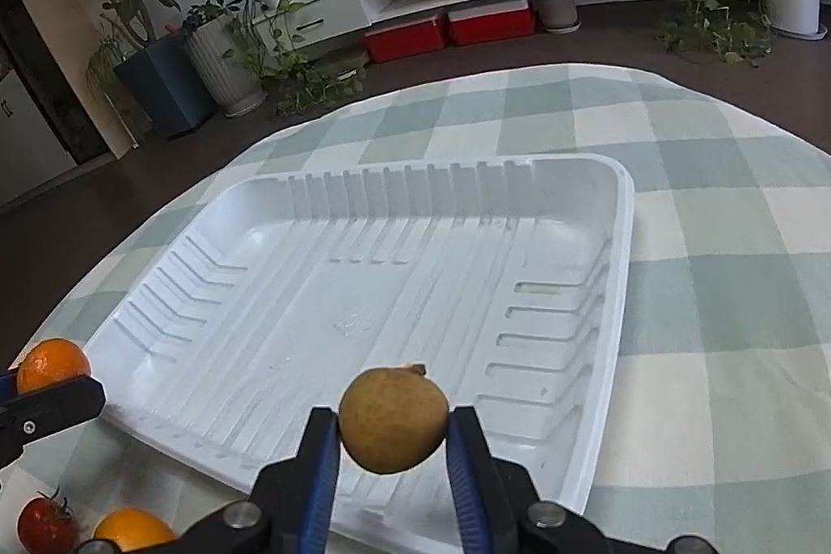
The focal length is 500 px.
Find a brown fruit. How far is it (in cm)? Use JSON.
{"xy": [390, 409], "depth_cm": 10.9}
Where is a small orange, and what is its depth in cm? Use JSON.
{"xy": [54, 362], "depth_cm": 17.9}
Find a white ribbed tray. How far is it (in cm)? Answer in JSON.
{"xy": [485, 271], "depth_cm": 23.8}
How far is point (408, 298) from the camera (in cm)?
24.3
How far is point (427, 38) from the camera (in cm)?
193.2
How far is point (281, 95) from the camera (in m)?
2.215
